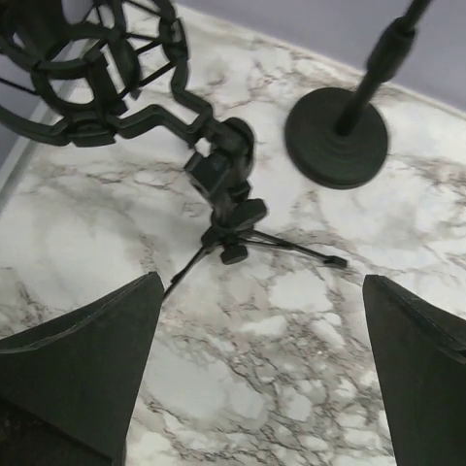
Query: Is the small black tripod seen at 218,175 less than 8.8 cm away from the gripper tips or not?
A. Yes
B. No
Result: A.
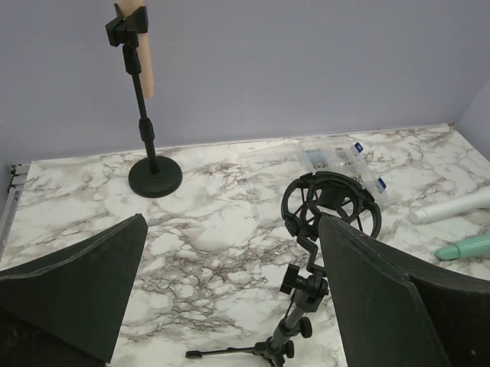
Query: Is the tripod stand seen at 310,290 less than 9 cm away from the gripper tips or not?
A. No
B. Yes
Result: A.
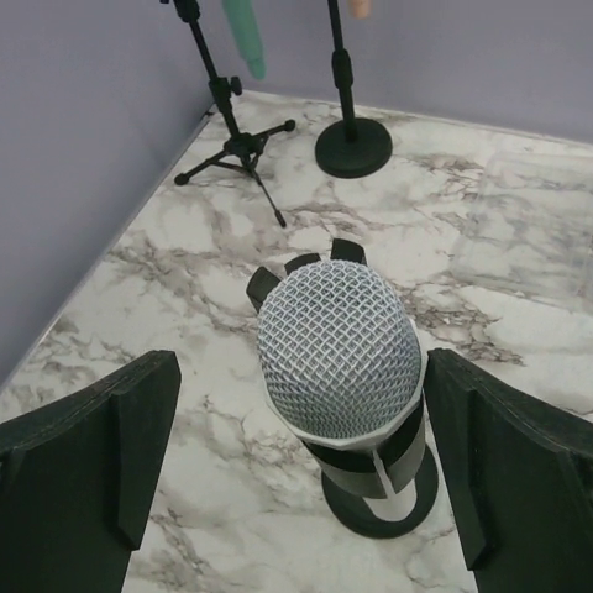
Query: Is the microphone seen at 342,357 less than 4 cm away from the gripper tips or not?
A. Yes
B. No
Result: A.
